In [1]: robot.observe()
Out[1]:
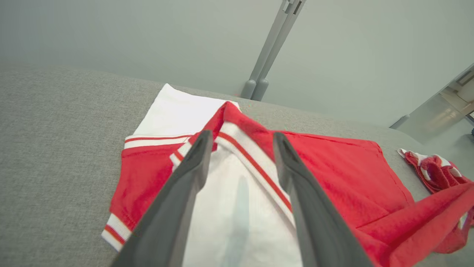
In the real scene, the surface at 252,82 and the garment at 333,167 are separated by 429 millimeters, point to point.
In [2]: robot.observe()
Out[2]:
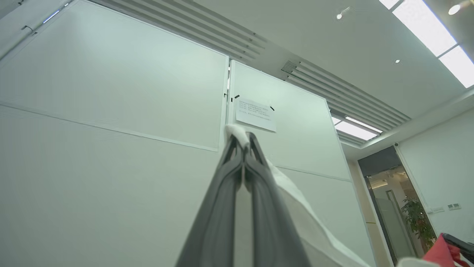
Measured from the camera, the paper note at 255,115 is 1181 millimeters away.
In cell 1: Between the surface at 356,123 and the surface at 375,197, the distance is 214 millimeters.
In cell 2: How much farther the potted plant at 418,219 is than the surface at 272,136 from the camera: 1933 millimeters.
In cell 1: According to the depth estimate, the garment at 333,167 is 259 millimeters from the camera.
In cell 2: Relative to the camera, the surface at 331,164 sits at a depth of 1273 millimeters.
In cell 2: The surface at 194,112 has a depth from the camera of 974 millimeters.
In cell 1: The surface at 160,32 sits 463 millimeters from the camera.
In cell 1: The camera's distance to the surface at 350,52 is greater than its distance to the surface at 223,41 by 109 millimeters.
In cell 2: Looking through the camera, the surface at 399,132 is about 3394 millimeters away.
